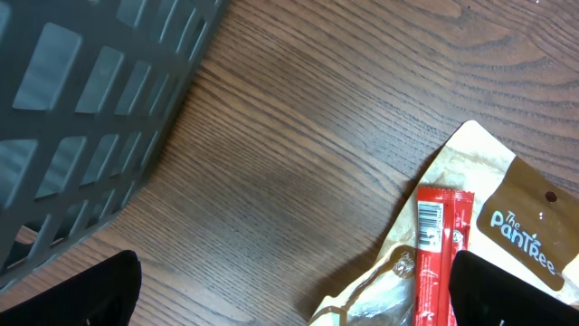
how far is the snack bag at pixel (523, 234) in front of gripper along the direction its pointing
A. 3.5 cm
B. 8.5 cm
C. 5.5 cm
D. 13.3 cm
B
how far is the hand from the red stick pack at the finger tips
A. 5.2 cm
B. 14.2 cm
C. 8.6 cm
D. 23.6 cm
B
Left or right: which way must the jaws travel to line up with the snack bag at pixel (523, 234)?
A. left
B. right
B
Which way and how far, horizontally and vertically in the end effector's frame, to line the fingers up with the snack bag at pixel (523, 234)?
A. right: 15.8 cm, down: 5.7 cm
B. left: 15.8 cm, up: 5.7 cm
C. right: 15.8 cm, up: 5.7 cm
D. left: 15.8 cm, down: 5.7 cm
A
